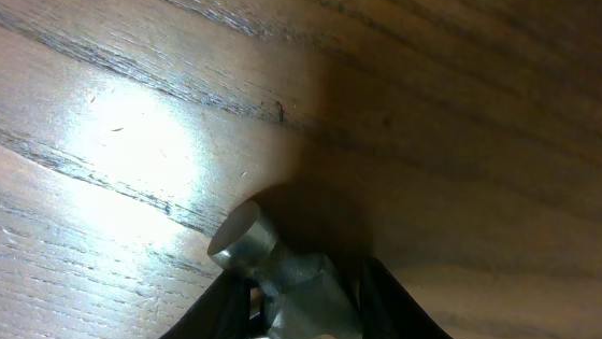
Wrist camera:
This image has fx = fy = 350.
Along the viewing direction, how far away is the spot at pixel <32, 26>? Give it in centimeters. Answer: 7 cm
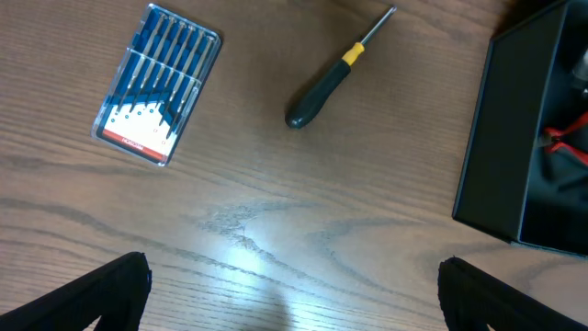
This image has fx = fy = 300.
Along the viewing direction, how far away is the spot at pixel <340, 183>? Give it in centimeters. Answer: 29 cm
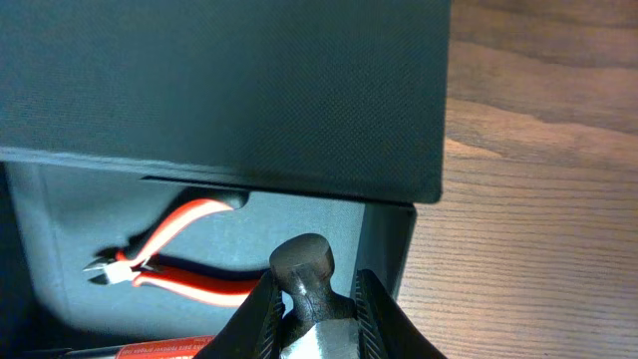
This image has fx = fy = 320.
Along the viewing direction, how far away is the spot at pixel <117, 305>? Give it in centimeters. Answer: 20 cm
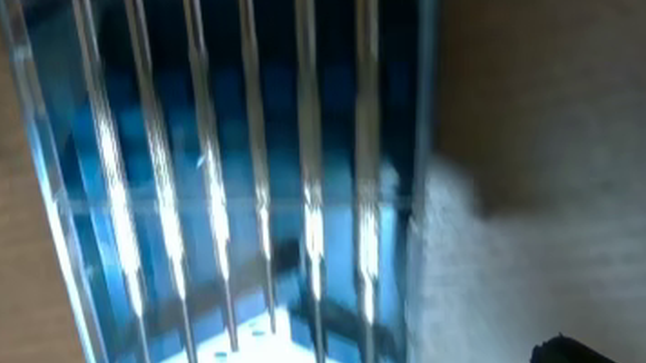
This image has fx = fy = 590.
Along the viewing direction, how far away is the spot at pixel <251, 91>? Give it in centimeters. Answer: 10 cm
